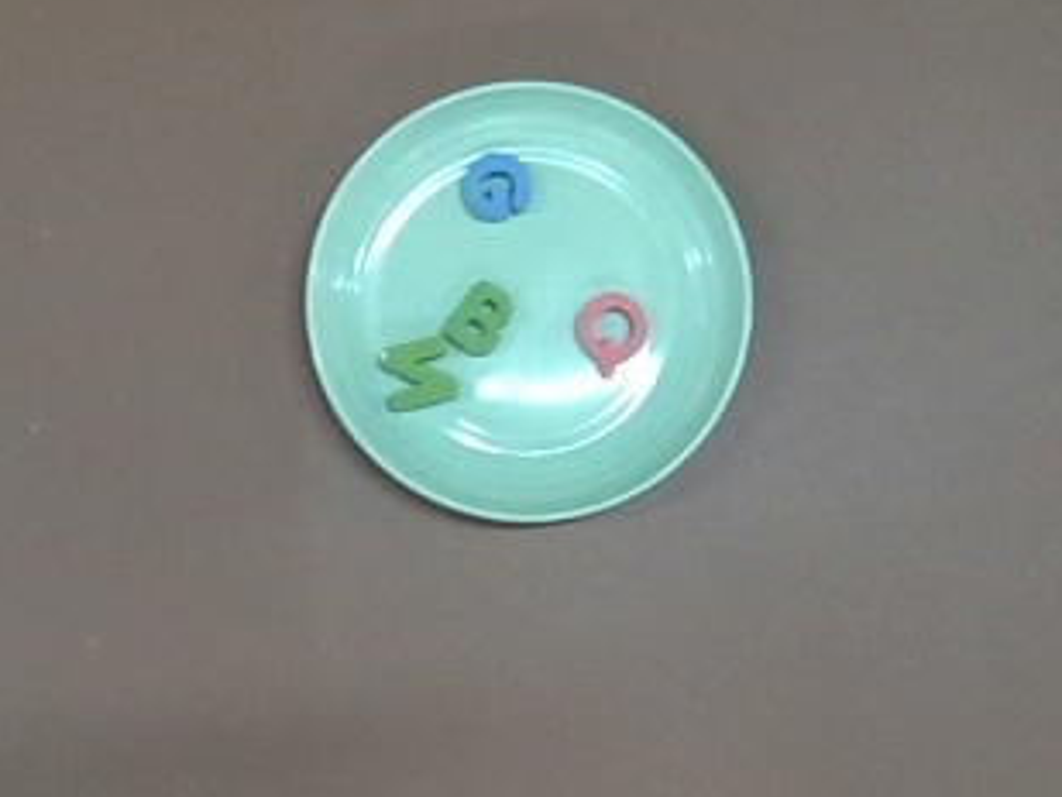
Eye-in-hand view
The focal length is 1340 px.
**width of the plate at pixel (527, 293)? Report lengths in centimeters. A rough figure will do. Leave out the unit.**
20

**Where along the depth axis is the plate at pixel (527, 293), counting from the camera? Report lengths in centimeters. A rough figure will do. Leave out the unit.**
61

